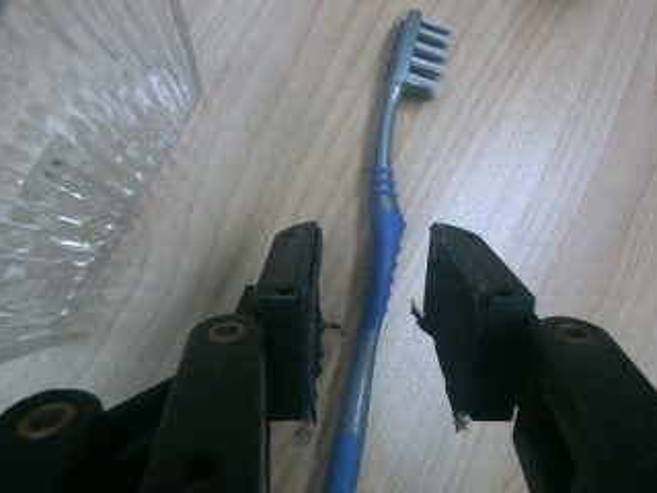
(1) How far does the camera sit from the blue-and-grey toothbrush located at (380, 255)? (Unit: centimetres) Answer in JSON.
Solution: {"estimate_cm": 13.8}
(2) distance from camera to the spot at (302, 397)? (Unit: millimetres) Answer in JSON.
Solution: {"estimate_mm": 81}
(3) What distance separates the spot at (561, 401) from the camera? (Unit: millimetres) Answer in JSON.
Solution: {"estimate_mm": 60}
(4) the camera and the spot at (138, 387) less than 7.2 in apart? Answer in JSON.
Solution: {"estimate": true}
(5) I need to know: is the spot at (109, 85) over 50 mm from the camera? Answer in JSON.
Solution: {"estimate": true}
